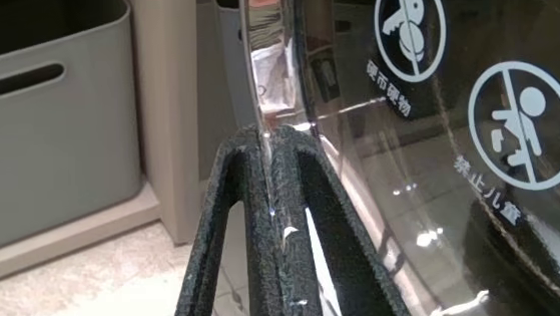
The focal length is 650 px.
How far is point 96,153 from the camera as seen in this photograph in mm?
779

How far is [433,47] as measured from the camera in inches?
11.12

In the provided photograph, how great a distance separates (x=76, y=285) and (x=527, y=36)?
2.355 feet

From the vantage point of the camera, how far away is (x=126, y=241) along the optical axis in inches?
35.04

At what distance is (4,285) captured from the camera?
32.26 inches

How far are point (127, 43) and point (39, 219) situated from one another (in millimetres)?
271

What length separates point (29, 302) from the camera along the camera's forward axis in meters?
0.805

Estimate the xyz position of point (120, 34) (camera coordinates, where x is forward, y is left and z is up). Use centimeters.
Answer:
(67.7, 17.1, 13.1)

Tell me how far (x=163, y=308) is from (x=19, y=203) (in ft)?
0.738

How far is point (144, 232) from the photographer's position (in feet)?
2.968

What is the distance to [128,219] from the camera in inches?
34.50

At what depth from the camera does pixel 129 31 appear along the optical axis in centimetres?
69.4

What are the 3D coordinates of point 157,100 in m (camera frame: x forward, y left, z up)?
(0.721, 0.140, 0.065)

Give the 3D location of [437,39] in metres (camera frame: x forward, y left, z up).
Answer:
(0.280, -0.064, 0.050)

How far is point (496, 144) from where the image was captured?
271 millimetres
